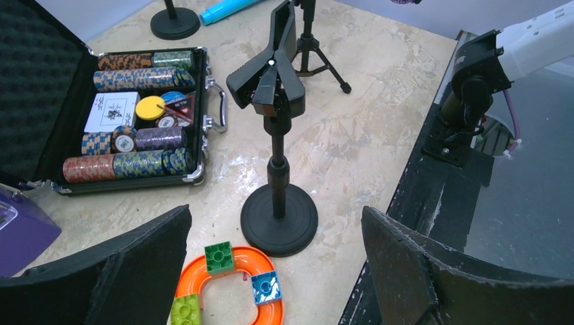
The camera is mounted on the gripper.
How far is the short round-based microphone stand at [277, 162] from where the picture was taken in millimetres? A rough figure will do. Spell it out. two hundred eighty-eight millimetres
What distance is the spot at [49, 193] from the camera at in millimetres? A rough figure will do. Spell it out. four hundred thirty millimetres
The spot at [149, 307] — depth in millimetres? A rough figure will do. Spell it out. one hundred three millimetres
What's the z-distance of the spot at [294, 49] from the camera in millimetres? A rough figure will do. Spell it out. two hundred fifteen millimetres
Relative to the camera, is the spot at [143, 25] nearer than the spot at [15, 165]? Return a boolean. false
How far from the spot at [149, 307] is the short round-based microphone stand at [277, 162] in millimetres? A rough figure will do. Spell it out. one hundred ninety-six millimetres
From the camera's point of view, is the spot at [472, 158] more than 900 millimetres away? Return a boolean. false
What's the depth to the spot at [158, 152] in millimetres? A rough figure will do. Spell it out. four hundred twenty millimetres
